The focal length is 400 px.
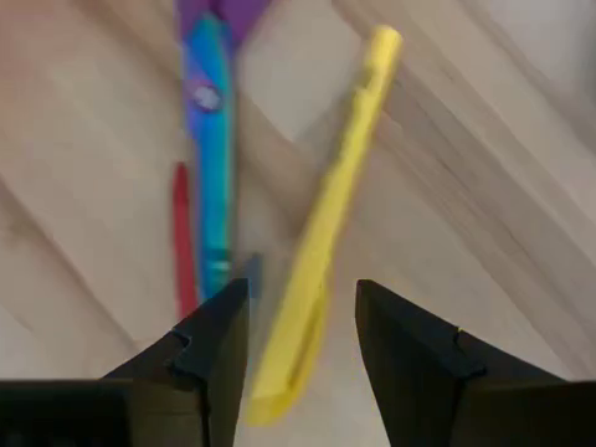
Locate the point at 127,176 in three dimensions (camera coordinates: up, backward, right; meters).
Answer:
(0.018, -0.149, -0.065)

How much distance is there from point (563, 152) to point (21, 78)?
200 millimetres

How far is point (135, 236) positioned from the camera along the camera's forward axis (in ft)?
0.488

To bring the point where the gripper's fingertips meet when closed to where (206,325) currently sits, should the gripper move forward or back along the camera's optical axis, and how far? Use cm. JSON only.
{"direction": "back", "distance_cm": 3.5}

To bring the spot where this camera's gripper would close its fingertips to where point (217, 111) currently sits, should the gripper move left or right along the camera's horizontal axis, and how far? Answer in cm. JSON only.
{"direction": "left", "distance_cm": 3.0}

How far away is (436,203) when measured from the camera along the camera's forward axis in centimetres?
13.9

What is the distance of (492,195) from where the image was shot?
0.138 metres

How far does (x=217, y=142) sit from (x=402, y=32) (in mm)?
73

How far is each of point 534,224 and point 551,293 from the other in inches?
0.92

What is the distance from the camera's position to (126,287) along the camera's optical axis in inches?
5.87

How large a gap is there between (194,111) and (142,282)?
0.067 m

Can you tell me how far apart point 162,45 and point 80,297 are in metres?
0.102

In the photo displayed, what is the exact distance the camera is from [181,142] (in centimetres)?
14.7

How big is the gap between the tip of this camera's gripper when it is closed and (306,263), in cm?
2.6

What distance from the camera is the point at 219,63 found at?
138 millimetres

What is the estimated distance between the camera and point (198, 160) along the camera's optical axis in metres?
0.139

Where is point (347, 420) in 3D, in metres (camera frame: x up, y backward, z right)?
(-0.069, -0.142, 0.017)

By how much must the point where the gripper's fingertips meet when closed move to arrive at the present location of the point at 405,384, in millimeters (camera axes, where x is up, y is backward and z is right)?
(-12, 31, 18)

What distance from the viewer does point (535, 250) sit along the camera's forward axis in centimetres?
13.7

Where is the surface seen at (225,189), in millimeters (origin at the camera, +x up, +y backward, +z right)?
(12, -138, -25)

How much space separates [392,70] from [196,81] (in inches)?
2.67

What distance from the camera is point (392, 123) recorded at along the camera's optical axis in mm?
141
